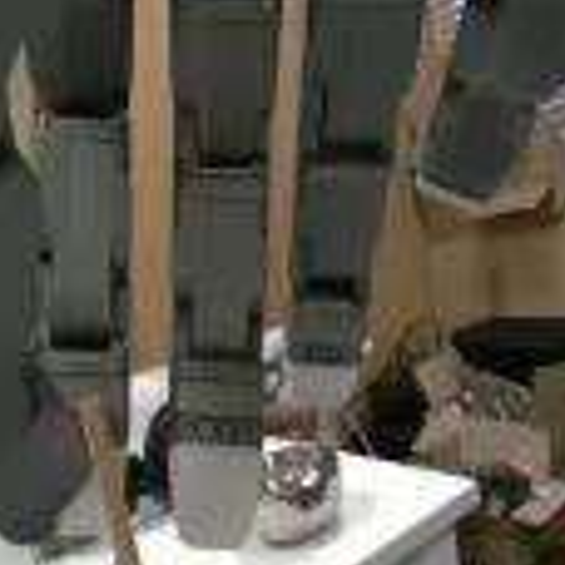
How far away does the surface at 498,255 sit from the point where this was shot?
311 cm.
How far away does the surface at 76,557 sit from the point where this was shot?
80 cm.
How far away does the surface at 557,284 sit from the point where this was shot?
290 cm.
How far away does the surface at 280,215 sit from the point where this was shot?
316 cm.
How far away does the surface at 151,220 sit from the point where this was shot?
254 cm.
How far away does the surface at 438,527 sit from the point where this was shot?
68 cm.
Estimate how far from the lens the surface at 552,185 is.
284 cm.
